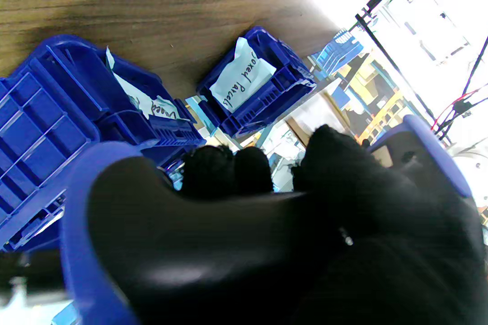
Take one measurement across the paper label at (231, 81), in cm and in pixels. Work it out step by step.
Actual size ≈ 12.3 cm
Edges: (215, 98), (257, 56)
Size in pixels = √((257 - 215)² + (98 - 56)²) = 59 px
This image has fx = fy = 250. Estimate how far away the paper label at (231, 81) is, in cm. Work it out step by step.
Distance = focal length × actual size / size in pixels = 250 × 12.3 / 59 = 52.1 cm
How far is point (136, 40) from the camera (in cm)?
32.2
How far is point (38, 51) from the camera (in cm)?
22.6
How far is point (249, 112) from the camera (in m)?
0.514
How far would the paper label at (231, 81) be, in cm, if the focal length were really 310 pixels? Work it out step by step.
Distance = focal length × actual size / size in pixels = 310 × 12.3 / 59 = 64.6 cm
